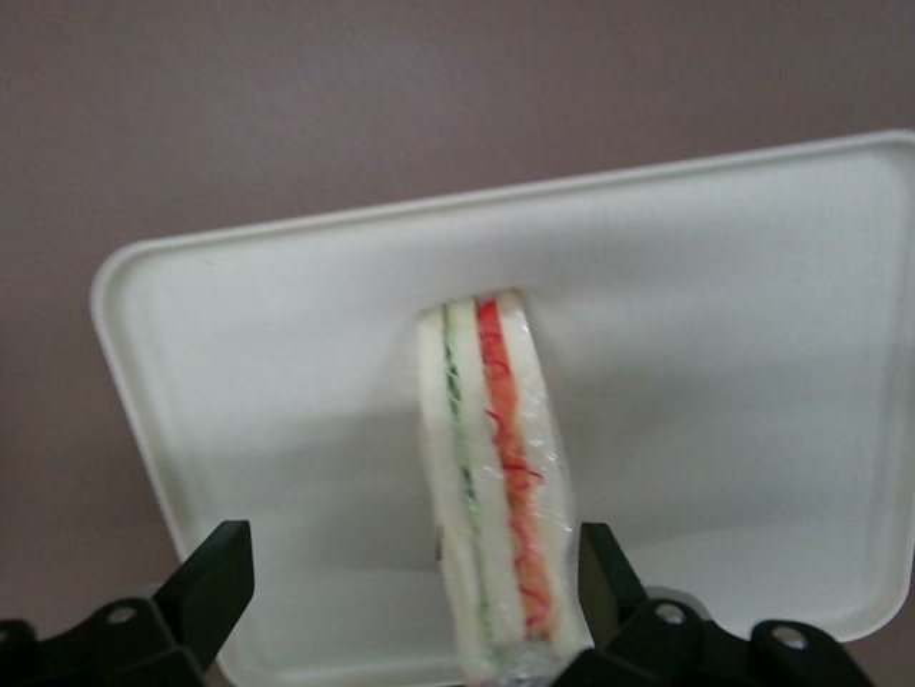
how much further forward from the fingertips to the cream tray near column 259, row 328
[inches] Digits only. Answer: 4.1
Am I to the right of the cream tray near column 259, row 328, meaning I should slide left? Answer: Yep.
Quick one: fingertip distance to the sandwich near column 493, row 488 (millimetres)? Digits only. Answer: 47
